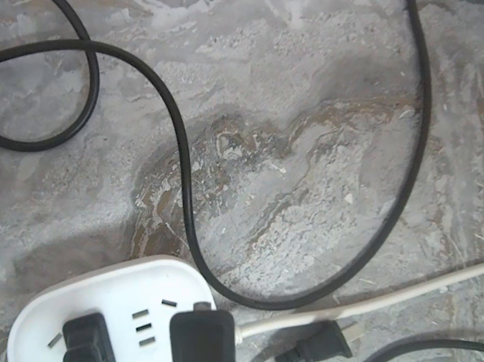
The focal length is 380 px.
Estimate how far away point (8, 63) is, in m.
0.201
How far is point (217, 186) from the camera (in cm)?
22.0
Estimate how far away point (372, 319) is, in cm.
23.6
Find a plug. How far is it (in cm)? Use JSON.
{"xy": [89, 356], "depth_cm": 15.8}
